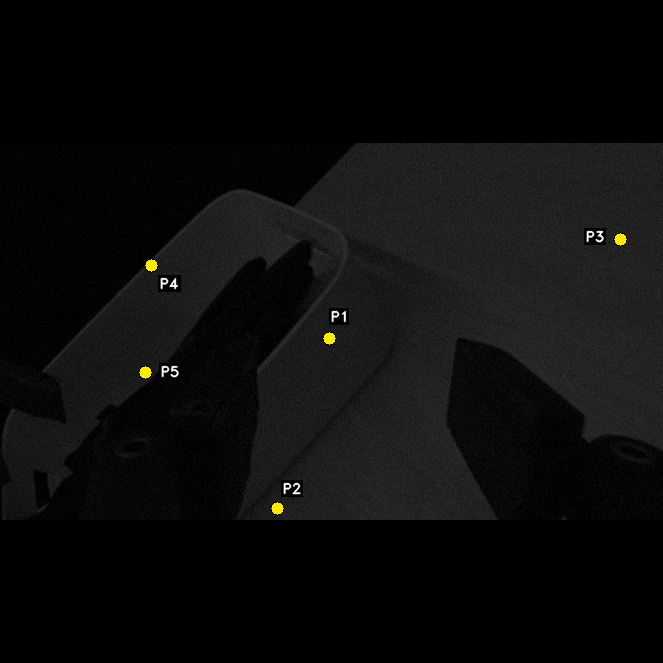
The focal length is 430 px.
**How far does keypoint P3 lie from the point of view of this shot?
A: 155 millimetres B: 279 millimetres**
B

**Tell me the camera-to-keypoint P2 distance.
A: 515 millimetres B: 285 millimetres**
B

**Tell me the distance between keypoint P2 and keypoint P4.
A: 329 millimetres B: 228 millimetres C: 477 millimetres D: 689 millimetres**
B

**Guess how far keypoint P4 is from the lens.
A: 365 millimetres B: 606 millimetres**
A

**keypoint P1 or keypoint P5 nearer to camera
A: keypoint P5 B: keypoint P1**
B

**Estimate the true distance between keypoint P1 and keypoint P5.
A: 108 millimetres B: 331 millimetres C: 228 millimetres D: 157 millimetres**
C

